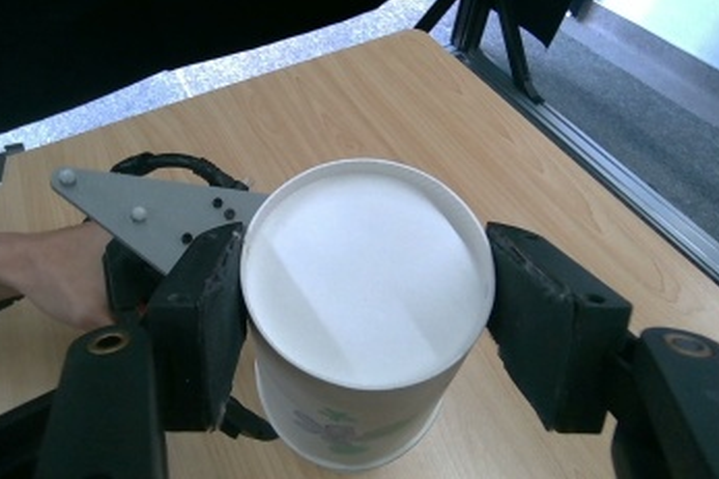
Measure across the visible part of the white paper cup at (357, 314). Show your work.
Physical size ≈ 4.7 cm
Edges: (253, 331), (493, 292)
Apparent size = √((493 − 253)² + (331 − 292)²) = 243 px
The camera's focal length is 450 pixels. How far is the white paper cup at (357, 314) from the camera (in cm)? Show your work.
Distance = focal length × physical size ÷ apparent size = 450 × 4.7 ÷ 243 = 8.7 cm
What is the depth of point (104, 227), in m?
0.18
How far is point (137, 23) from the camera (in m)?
1.17
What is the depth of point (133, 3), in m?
1.13
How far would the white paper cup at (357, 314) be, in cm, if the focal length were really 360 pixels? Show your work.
Distance = focal length × physical size ÷ apparent size = 360 × 4.7 ÷ 243 = 7.0 cm
